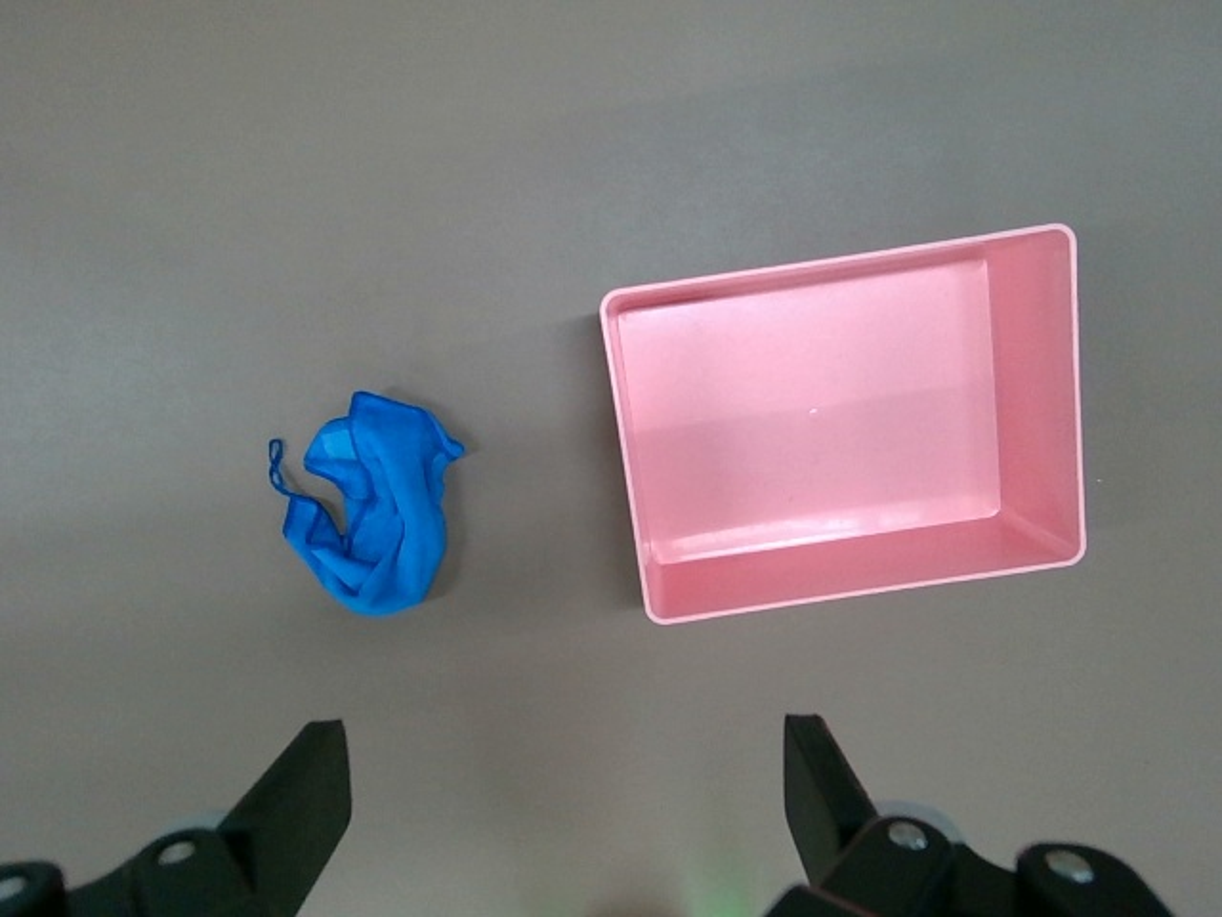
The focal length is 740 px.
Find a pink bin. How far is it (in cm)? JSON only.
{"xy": [846, 425], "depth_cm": 60.7}
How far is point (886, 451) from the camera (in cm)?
61.2
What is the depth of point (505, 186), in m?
0.58
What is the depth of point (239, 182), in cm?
57.8
